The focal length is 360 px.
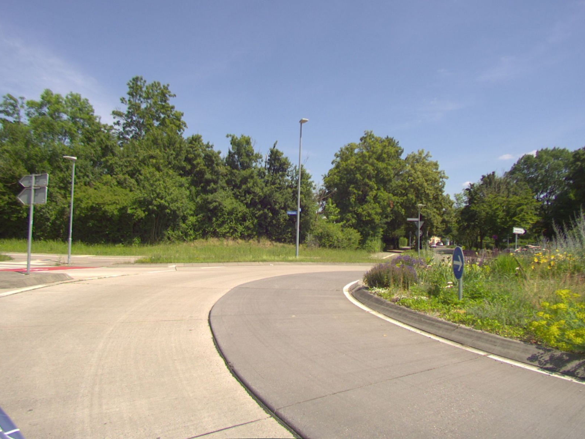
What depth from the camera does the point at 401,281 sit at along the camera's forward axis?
7.80 metres

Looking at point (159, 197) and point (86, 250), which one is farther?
point (159, 197)

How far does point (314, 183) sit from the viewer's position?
34749mm

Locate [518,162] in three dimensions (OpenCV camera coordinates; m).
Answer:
(37.55, -9.28, 63.12)

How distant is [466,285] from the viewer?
778 centimetres

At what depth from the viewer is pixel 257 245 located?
31.5 meters

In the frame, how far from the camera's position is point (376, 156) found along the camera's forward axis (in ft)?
149

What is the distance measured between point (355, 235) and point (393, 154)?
1428 cm

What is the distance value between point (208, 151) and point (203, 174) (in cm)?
345

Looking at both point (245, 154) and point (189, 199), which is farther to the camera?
point (245, 154)

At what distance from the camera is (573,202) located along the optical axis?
4899cm

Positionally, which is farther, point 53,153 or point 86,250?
point 53,153

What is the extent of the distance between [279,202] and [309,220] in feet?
12.1

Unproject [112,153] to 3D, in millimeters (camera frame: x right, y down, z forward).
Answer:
(-16269, -5812, 32012)

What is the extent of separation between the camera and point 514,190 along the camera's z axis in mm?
57480

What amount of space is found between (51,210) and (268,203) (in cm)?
1779

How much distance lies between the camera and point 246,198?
3172 centimetres

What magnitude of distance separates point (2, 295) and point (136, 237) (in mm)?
20932

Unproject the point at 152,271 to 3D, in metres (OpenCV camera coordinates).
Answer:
(-5.79, 2.09, 14.78)

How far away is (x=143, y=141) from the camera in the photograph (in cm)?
3895

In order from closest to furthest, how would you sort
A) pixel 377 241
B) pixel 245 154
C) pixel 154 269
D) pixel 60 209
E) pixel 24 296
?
1. pixel 24 296
2. pixel 154 269
3. pixel 60 209
4. pixel 245 154
5. pixel 377 241

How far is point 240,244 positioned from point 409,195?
26.0 m

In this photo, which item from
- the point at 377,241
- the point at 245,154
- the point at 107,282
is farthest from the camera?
the point at 377,241
